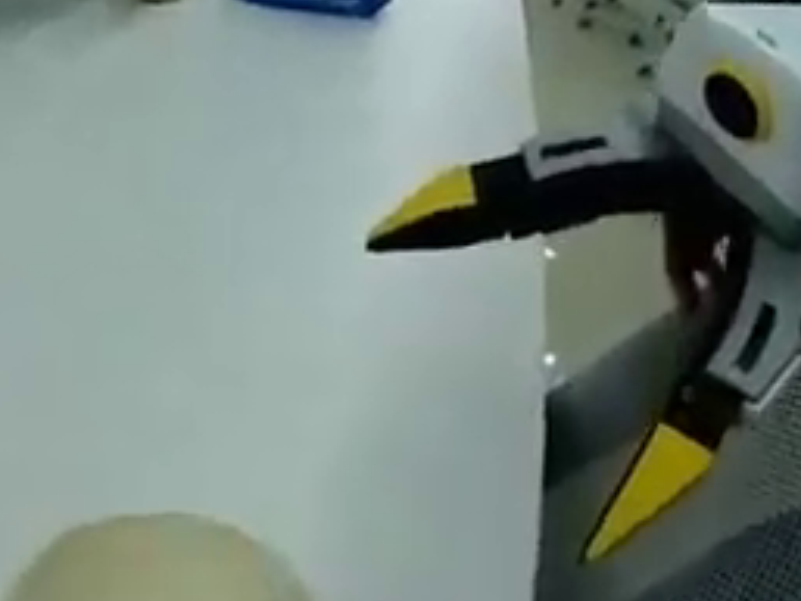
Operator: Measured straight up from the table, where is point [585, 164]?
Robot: Its height is 14.4 cm.
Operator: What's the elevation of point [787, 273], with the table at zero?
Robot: Its height is 15.9 cm.
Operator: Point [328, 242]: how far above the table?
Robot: It's 0.0 cm up.
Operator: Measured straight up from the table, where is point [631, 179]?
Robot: It's 14.5 cm up.
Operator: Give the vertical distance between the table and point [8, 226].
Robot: Its height is 0.0 cm.
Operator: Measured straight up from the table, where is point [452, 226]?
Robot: It's 10.8 cm up.
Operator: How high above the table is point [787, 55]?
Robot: It's 22.4 cm up.
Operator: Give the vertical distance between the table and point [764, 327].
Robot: It's 14.4 cm up.
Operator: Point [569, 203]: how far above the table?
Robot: Its height is 12.8 cm.
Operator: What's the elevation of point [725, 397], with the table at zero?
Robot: Its height is 12.9 cm.
